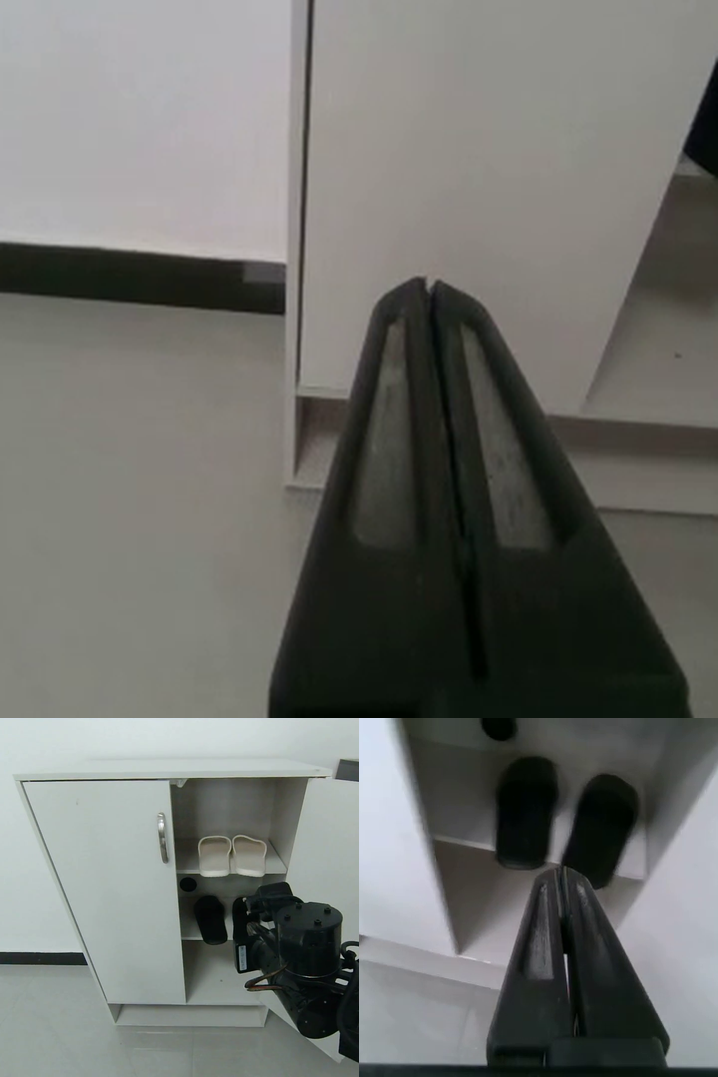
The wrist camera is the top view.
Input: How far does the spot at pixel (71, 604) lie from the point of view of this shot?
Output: 65.0cm.
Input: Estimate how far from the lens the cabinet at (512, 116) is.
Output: 47.2cm.
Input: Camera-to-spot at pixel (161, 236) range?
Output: 85.3cm.
